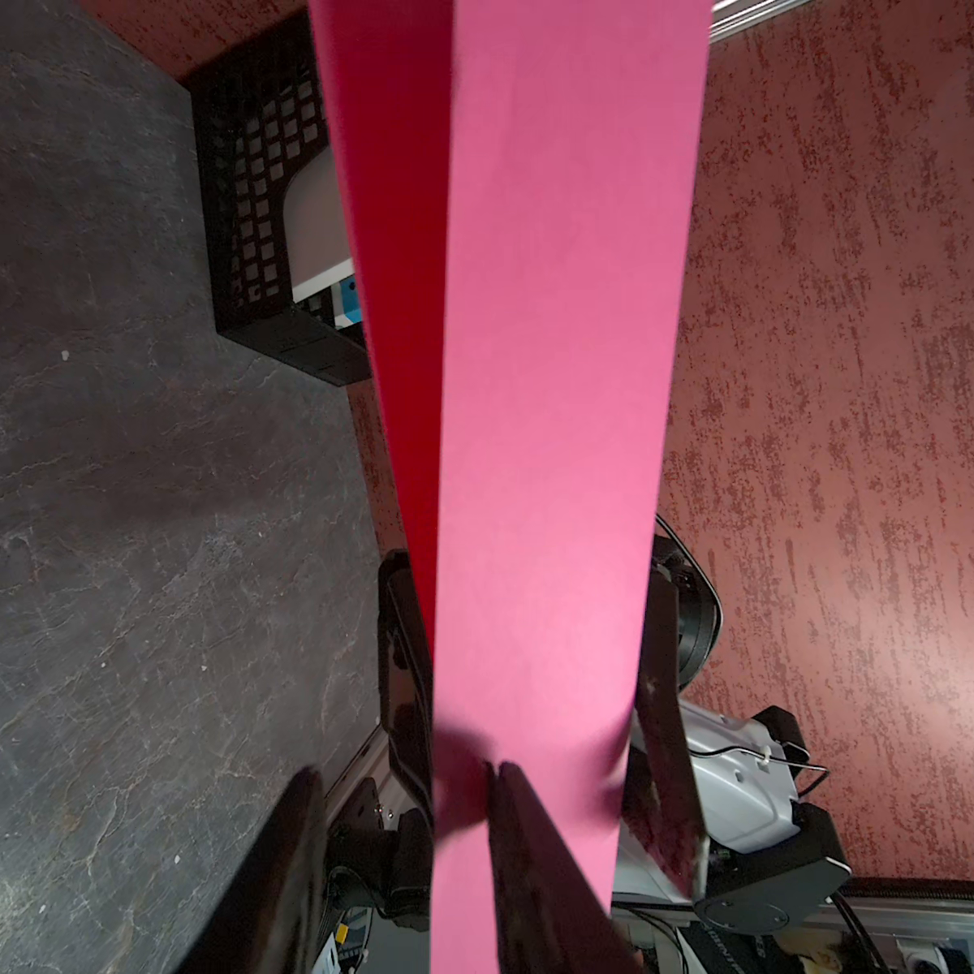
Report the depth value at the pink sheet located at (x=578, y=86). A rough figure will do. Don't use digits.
fifty-seven millimetres

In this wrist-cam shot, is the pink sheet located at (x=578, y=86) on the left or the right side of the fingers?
right

